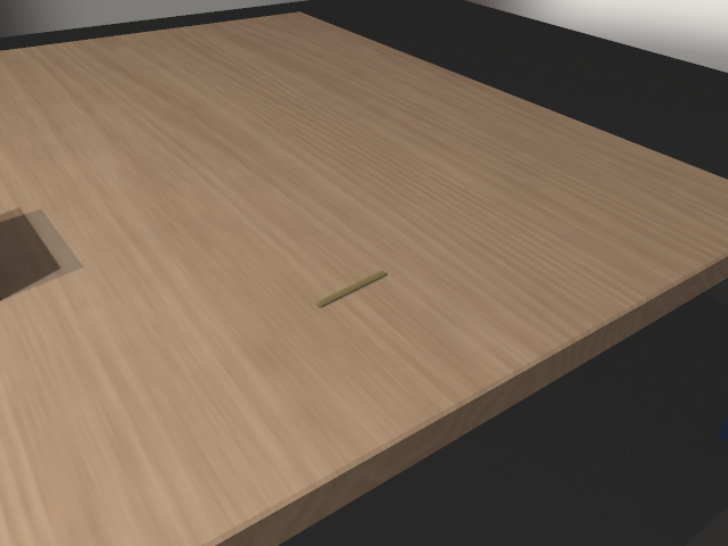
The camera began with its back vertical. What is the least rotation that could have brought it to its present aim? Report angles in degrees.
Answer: 35 degrees
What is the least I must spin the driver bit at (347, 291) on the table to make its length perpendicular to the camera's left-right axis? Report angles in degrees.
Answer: 48 degrees
